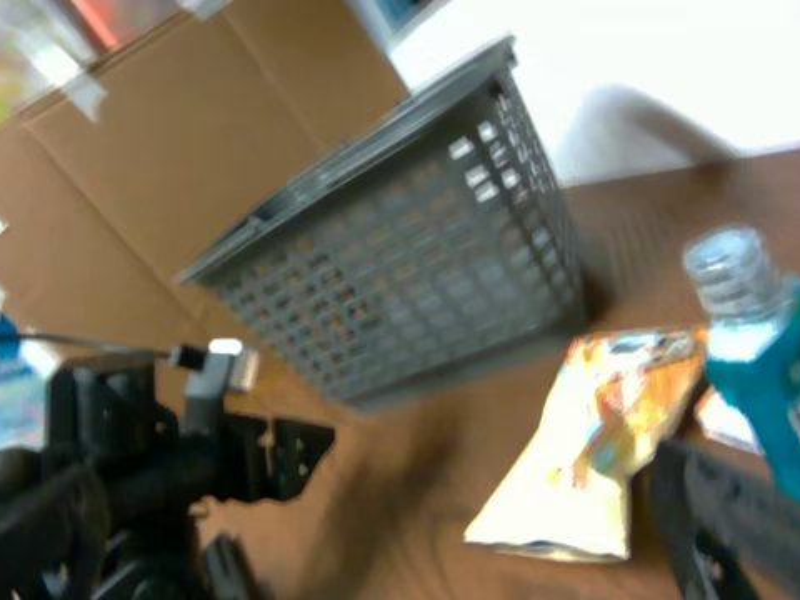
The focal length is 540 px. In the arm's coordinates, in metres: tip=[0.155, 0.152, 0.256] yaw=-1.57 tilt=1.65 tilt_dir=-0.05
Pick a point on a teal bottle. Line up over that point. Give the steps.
Teal bottle: at (772, 375)
Spot straight below the gripper: below the picture
Offset right in the picture ~ 0.124 m
Offset up in the picture ~ 0.138 m
Picture right, in the arm's axes = (cos(yaw), sin(yaw)) = (cos(-1.57), sin(-1.57)) = (0.001, -1.000)
Picture up, in the arm's axes = (-sin(yaw), cos(yaw)) = (1.000, 0.001)
Move = offset right * picture right + offset up * picture up = 0.124 * (0.001, -1.000) + 0.138 * (1.000, 0.001) = (0.138, -0.124) m
New position = tip + move = (0.155, 0.152) + (0.138, -0.124) = (0.293, 0.028) m
Length of the move = sqrt(0.138**2 + (-0.124)**2) = 0.186 m
Lined up before the move (within 0.02 m)? 0.186 >= 0.02, so no
